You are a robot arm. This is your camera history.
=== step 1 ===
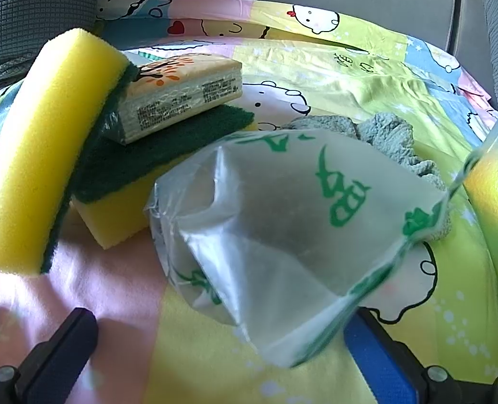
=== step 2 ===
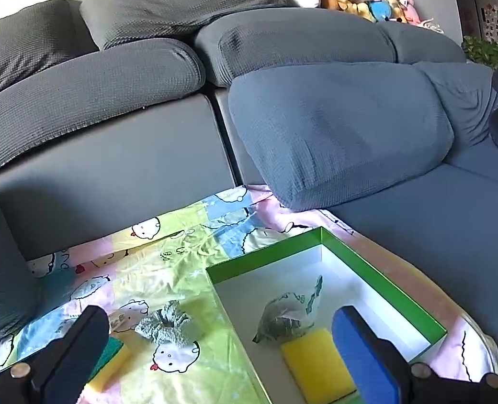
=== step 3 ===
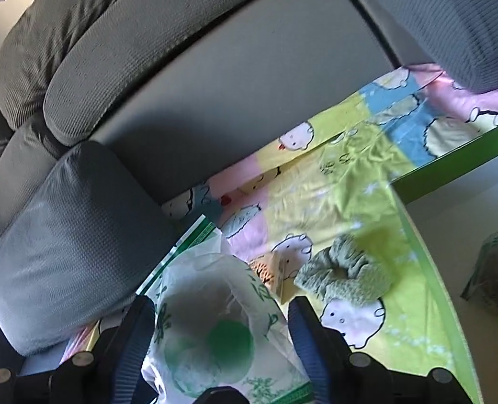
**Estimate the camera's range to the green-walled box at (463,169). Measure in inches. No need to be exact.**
9in

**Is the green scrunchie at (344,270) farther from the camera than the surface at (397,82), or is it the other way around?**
The surface at (397,82)

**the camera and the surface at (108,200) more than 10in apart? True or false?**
True

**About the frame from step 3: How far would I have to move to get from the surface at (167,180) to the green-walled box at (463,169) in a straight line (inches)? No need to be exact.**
23in

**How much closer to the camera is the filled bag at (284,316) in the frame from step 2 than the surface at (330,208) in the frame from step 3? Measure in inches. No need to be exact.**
3in

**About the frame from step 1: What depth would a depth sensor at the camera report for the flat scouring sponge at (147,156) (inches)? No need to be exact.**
4in

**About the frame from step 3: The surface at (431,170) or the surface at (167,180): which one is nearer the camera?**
The surface at (431,170)

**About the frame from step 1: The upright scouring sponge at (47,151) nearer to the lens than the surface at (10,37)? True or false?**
True

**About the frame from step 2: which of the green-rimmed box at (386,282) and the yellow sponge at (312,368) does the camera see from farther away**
The green-rimmed box

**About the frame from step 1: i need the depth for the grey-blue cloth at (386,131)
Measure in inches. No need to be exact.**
7in

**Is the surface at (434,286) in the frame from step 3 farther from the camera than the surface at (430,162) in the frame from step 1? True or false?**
True

